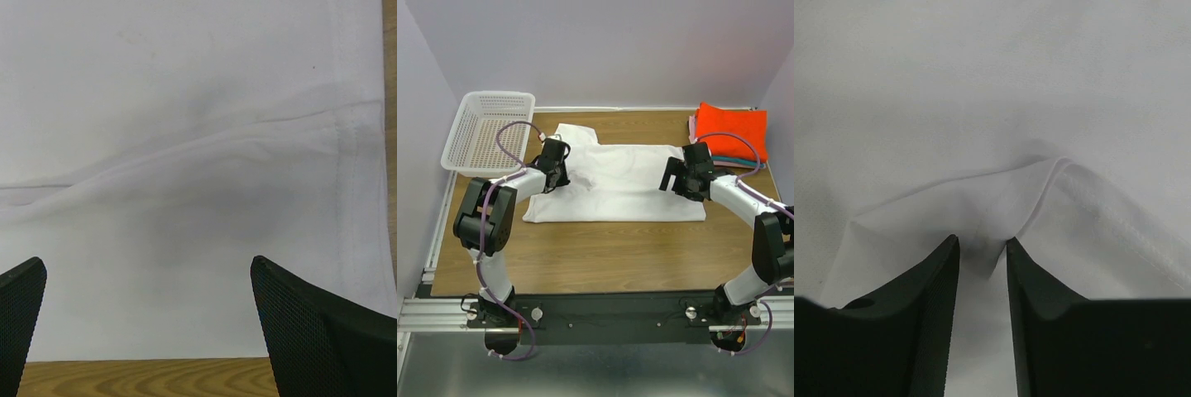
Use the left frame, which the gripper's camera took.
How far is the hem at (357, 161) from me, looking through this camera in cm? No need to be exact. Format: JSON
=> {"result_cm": 17}
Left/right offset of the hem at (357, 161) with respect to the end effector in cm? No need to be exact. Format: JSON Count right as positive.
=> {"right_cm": 10}
